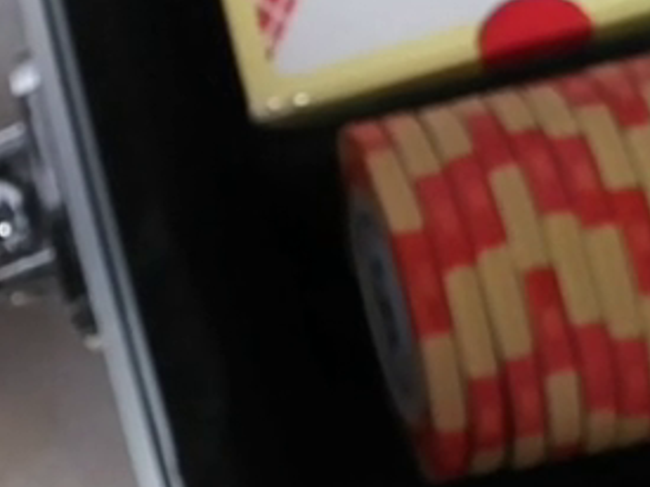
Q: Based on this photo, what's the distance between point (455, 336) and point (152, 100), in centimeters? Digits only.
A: 4.6
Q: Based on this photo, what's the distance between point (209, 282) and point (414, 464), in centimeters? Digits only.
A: 3.0
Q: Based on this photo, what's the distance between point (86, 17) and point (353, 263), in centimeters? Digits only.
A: 4.2
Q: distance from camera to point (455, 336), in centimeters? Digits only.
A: 11.1
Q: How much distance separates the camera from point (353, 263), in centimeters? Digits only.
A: 14.2
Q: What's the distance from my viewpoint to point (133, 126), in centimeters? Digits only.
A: 13.2
